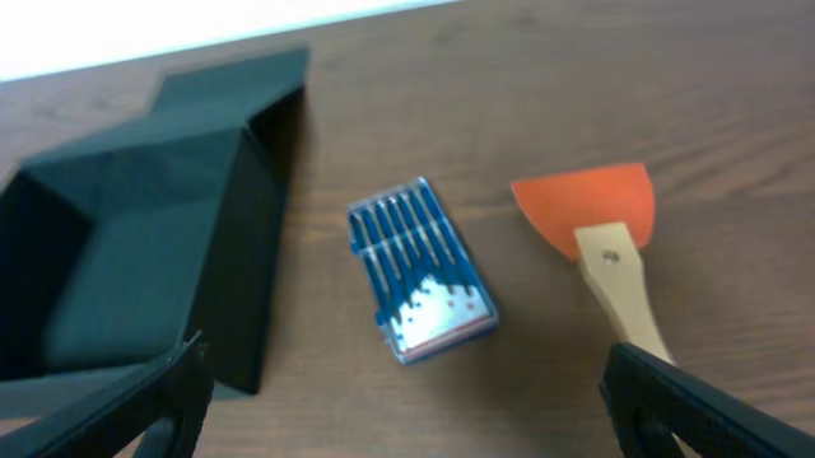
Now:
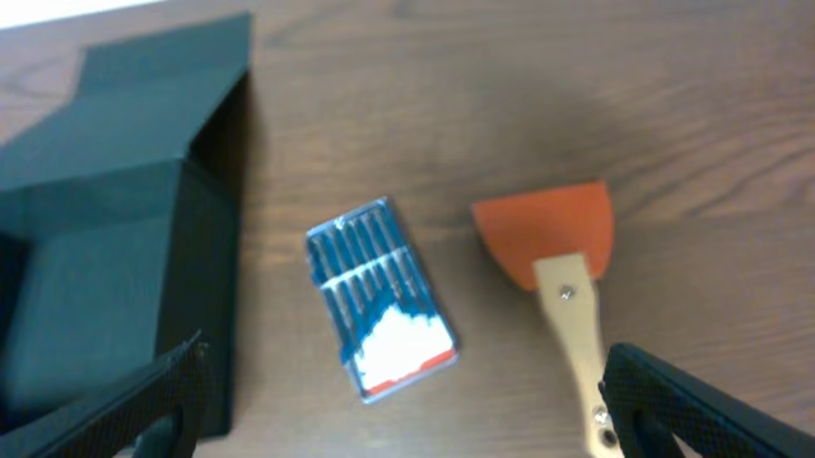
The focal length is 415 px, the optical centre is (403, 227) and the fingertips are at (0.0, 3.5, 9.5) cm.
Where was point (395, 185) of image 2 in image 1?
[434, 172]
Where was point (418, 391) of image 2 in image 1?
[456, 355]
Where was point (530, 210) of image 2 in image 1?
[569, 186]
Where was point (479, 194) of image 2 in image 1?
[516, 176]
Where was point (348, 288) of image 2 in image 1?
[387, 255]
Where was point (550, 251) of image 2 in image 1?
[591, 220]
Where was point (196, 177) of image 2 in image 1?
[253, 148]
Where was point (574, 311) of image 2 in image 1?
[619, 275]
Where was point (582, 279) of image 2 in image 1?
[626, 245]
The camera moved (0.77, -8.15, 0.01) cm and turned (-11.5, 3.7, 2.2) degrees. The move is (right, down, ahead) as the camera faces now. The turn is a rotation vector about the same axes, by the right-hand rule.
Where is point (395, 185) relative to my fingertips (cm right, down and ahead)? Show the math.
Same point in image 1: (434, 172)
Lens distortion: small
With the camera's turn undone = (434, 172) rotated by (11.5, -3.7, -2.2) degrees = (404, 83)
Parallax in y = 83 - 185 = -102 px
Pixels from centre = 83 - 227 = -144 px
Depth = (focal length * move down - pixels from centre * move ahead) / parallax = (415 * (-8.15) - (-144) * 0.01) / (-102) = (-3382.25 - (-1.44)) / (-102) = -3380.81 / (-102) = 33.1 cm
Right of the camera = (x - centre x) * depth / focal length = (395 - 403) * 33.1 / 415 = -0.6 cm
Down from the camera = (y - centre y) * depth / focal length = (185 - 227) * 33.1 / 415 = -3.3 cm
Offset = (right, down, depth) - fingertips = (-0.6, -3.3, 33.1) - (0.0, 3.5, 9.5) = (-0.6, -6.8, 23.6) cm
Between the fingers? no
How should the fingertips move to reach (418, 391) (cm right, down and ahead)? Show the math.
Same point in image 1: (456, 355)
Lens distortion: small
With the camera's turn undone = (456, 355) rotated by (11.5, -3.7, -2.2) degrees = (430, 266)
Parallax in y = 266 - 391 = -125 px
Pixels from centre = 266 - 227 = 39 px
Depth = (focal length * move down - pixels from centre * move ahead) / parallax = (415 * (-8.15) - 39 * 0.01) / (-125) = (-3382.25 - 0.39) / (-125) = -3382.64 / (-125) = 27.1 cm
Right of the camera = (x - centre x) * depth / focal length = (418 - 403) * 27.1 / 415 = 1.0 cm
Down from the camera = (y - centre y) * depth / focal length = (391 - 227) * 27.1 / 415 = 10.7 cm
Offset = (right, down, depth) - fingertips = (1.0, 10.7, 27.1) - (0.0, 3.5, 9.5) = (1.0, 7.2, 17.6) cm
Between the fingers? no
